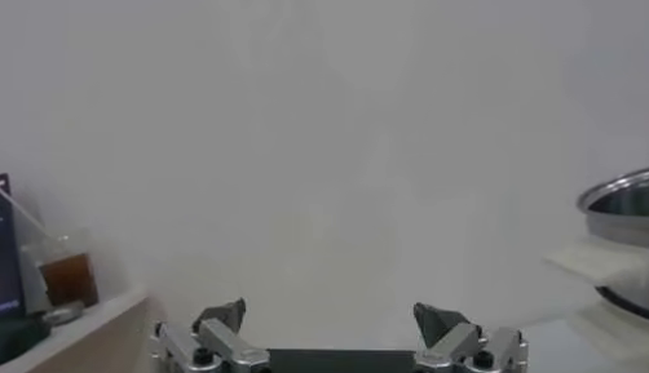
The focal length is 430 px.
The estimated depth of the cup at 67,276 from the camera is 26.2 inches.
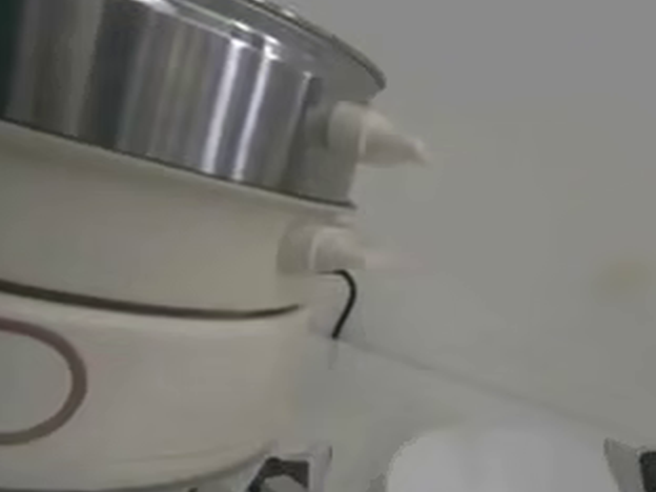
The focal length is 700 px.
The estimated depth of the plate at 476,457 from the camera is 16.8 inches.
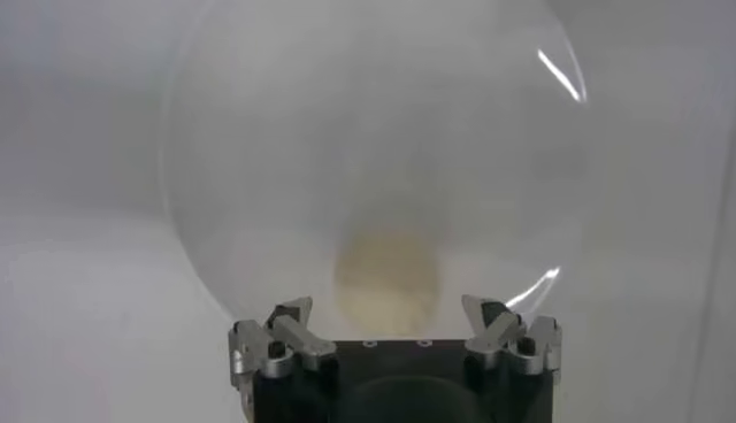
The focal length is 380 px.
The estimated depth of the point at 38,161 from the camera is 9.3 inches.
